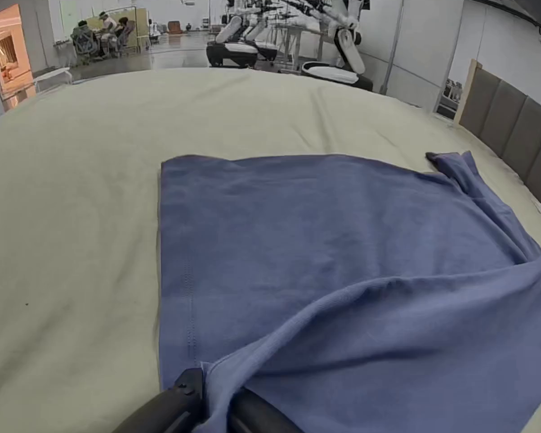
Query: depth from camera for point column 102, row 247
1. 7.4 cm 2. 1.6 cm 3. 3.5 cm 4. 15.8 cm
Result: 4. 15.8 cm
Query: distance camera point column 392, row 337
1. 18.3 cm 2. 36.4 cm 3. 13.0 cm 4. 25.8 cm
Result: 3. 13.0 cm
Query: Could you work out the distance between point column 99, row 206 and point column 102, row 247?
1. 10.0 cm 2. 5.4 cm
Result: 2. 5.4 cm
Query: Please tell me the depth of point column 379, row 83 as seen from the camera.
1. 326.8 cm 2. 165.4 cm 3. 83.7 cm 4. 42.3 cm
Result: 1. 326.8 cm
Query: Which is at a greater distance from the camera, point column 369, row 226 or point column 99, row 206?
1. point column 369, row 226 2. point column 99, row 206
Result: 1. point column 369, row 226
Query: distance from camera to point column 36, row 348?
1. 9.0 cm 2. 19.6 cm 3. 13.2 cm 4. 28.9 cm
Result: 1. 9.0 cm
